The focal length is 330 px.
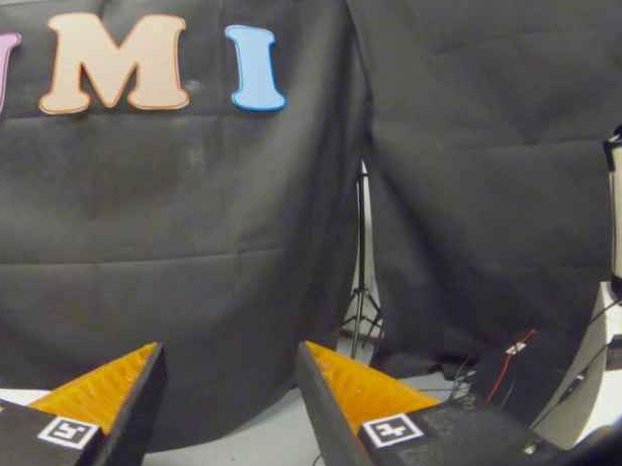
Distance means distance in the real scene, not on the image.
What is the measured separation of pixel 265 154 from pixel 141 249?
1.331 feet

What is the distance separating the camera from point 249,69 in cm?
74.7

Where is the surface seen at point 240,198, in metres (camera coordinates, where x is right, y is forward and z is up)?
(-0.167, 0.755, 0.093)

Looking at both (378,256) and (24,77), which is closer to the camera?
(24,77)

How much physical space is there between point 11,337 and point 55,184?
0.407 m

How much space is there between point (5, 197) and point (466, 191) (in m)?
1.139

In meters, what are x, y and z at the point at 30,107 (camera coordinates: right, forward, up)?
(-0.566, 0.434, 0.290)

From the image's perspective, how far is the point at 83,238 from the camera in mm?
538

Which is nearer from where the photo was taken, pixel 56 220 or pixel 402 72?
pixel 56 220

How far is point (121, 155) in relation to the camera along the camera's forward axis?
1.899 ft

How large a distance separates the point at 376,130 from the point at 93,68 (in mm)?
847

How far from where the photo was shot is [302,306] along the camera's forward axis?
93.0 cm

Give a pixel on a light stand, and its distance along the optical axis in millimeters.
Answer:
(362, 275), 1142 millimeters

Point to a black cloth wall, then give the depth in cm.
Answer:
[153, 235], 63.0 cm

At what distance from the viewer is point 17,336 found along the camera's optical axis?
1.450 feet

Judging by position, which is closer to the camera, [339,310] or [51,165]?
[51,165]

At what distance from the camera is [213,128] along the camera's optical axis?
0.711 metres

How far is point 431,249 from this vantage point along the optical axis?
976 millimetres

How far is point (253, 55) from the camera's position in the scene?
2.462 feet
